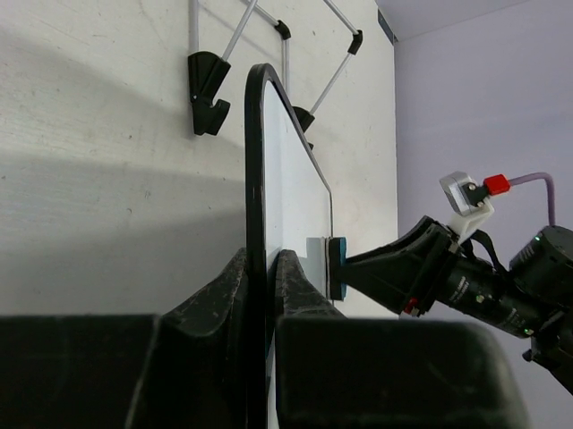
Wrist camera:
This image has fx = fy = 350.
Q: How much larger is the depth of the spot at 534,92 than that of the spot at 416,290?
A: about 0.346 meters
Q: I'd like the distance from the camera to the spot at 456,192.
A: about 0.361 meters
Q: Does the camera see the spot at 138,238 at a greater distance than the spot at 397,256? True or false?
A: false
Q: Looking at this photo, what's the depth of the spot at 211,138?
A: about 0.333 meters
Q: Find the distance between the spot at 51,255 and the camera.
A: about 0.217 meters
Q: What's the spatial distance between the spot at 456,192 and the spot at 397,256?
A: about 0.090 meters
